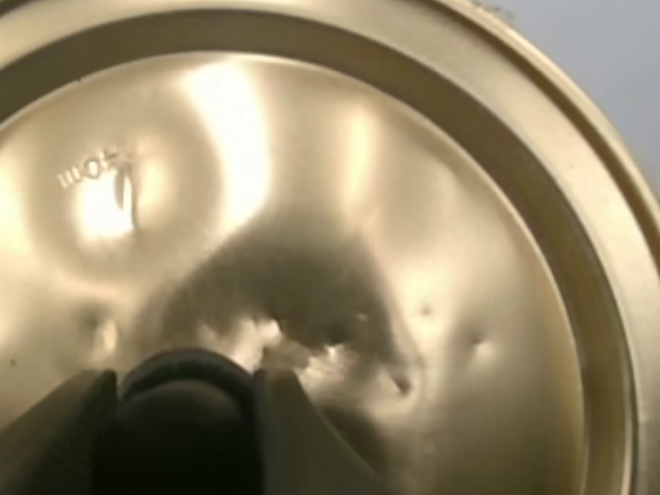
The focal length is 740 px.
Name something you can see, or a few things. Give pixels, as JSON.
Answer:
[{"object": "raised lid", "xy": [217, 147]}]

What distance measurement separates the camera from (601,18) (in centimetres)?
39.4

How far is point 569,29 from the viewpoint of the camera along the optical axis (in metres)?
0.394

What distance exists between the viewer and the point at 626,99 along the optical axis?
0.404 meters

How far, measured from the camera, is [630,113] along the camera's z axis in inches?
16.26

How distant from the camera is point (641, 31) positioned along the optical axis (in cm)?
39.9

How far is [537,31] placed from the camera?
1.320 ft
